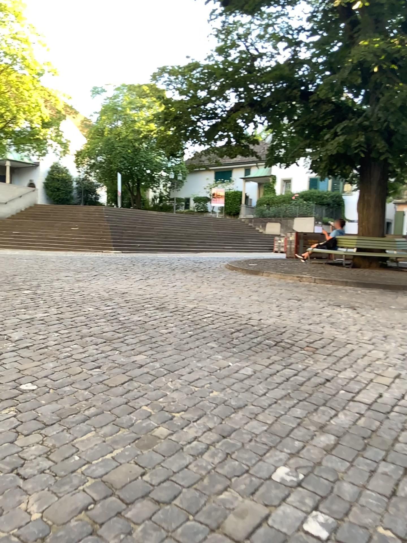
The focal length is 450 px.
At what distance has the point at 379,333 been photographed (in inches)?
191

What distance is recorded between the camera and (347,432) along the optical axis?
2666 mm

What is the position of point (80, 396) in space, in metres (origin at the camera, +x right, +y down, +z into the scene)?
(-0.81, 0.87, 2.98)

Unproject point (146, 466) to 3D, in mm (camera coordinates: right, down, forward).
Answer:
(-281, 1000, 2232)

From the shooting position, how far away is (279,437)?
2.58 m

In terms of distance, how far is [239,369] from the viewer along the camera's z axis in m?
3.62

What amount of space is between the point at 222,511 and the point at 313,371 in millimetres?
1901

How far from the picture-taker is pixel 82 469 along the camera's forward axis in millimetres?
2184

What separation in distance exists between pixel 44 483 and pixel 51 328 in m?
2.63

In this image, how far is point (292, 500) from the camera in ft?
6.69

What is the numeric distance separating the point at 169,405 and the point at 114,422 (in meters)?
0.40

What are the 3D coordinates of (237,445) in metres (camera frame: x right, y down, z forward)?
(0.19, 0.99, 2.47)

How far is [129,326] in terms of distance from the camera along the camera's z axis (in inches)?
186

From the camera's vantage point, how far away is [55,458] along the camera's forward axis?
7.43 feet

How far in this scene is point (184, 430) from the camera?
2.60m

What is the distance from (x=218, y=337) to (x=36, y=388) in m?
1.91

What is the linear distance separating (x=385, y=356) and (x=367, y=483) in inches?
83.1
